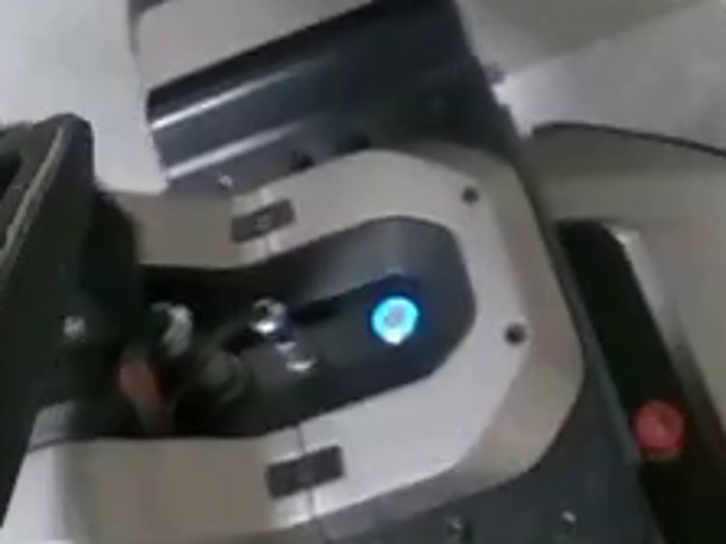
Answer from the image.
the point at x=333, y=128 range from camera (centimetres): 52.5
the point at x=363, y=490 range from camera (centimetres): 42.0
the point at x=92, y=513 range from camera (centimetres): 39.3
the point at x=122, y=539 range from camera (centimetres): 39.5
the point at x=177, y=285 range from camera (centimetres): 46.6
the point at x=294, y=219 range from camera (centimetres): 49.4
